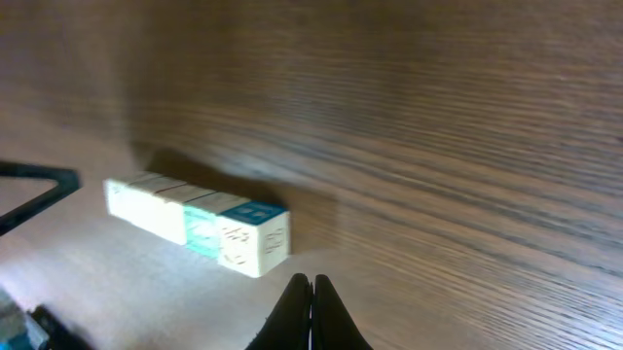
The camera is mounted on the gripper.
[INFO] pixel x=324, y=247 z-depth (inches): 7
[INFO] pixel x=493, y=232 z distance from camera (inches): 5
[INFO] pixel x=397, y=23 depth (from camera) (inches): 5
